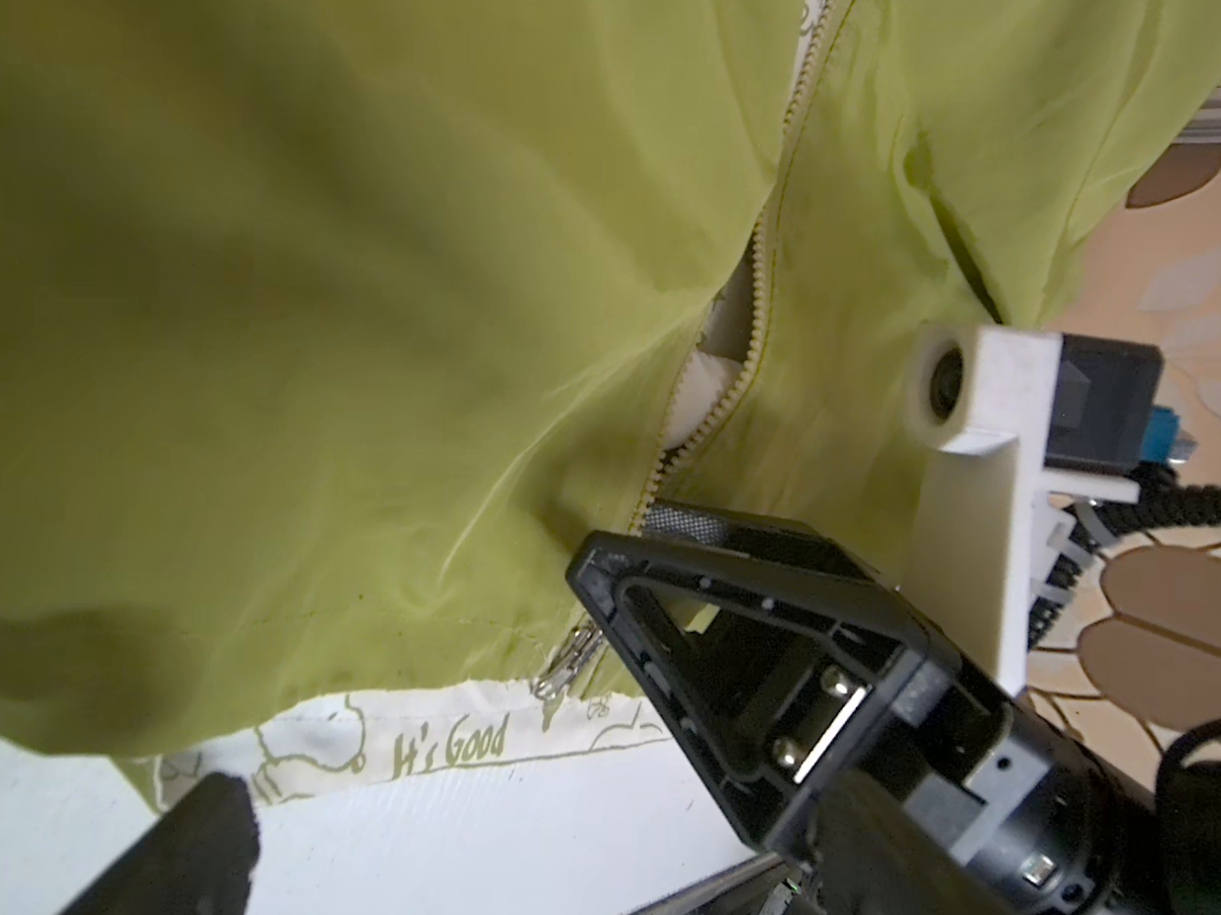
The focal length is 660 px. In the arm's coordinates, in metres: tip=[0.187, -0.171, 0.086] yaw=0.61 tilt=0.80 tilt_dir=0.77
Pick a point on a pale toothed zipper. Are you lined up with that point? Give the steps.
Pale toothed zipper: at (675, 463)
Spot straight below the gripper: (311, 625)
Error right in the image ≈ 0.131 m
Error up in the image ≈ -0.005 m (as if seen from straight overhead; perspective puts the point's pixel above the landing spot)
Image right, in the arm's axes = (cos(yaw), sin(yaw)) = (cos(0.61), sin(0.61)) = (0.820, 0.573)
Image up, in the arm's axes = (-sin(yaw), cos(yaw)) = (-0.573, 0.820)
Move = error right · image right + error up · image up = 0.131 · (0.820, 0.573) + (-0.005) · (-0.573, 0.820) = (0.110, 0.071) m
Goal = tip + move = (0.187, -0.171) + (0.110, 0.071) = (0.297, -0.100) m
Length of the move = √(0.110² + 0.071²) = 0.131 m
Lined up (within 0.02 m)? 0.131 ≥ 0.02, so no
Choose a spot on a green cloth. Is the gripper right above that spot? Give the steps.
Green cloth: at (227, 186)
Spot straight below the gripper: (311, 625)
Error right in the image ≈ -0.010 m
Error up in the image ≈ 0.079 m
Image right, in the arm's axes = (cos(yaw), sin(yaw)) = (cos(0.61), sin(0.61)) = (0.820, 0.573)
Image up, in the arm's axes = (-sin(yaw), cos(yaw)) = (-0.573, 0.820)
Move = error right · image right + error up · image up = -0.010 · (0.820, 0.573) + 0.079 · (-0.573, 0.820) = (-0.053, 0.059) m
Goal = tip + move = (0.187, -0.171) + (-0.053, 0.059) = (0.134, -0.112) m
Length of the move = √((-0.053)² + 0.059²) = 0.079 m
Lined up (within 0.02 m)? 0.079 ≥ 0.02, so no
